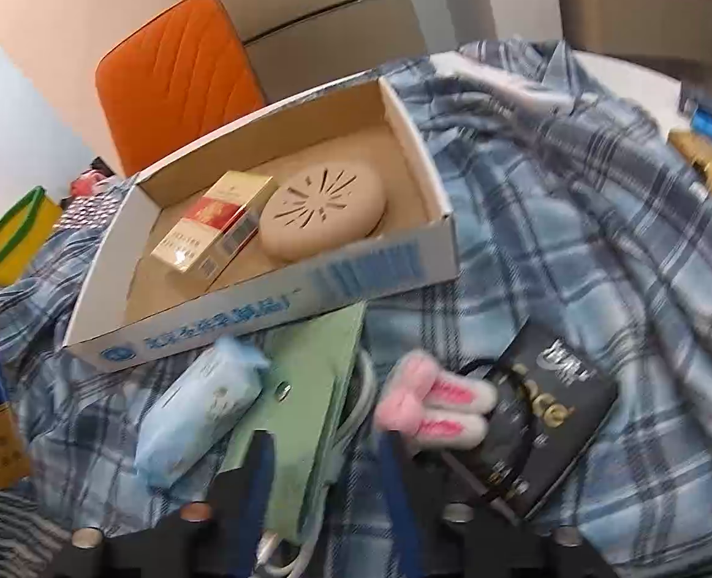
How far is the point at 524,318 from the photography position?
156mm

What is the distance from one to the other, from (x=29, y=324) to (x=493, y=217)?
38.9 cm

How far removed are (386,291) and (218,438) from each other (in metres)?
0.108

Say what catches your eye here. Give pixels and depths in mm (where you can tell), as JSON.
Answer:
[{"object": "black pack", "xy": [542, 427], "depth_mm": 112}, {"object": "white cord", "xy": [285, 568]}, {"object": "beige round disc", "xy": [321, 213], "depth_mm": 216}]

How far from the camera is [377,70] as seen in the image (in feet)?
1.198

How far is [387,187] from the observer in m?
0.236

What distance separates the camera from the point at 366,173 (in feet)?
0.730

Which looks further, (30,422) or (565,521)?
(30,422)

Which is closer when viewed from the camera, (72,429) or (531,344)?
(531,344)

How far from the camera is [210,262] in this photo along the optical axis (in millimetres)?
228

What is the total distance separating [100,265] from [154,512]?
189 mm

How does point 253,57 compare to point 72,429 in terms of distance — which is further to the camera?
point 253,57

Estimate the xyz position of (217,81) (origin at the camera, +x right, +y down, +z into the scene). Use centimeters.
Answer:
(-20.5, -33.5, 49.7)

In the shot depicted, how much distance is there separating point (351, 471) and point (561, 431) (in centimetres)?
8.5

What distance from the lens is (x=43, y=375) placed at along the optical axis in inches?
9.61

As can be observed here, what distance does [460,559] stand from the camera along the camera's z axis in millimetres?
55

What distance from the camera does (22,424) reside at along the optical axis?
0.210 metres

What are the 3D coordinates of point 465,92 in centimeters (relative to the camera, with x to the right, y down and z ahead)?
(8.6, -15.4, 25.6)
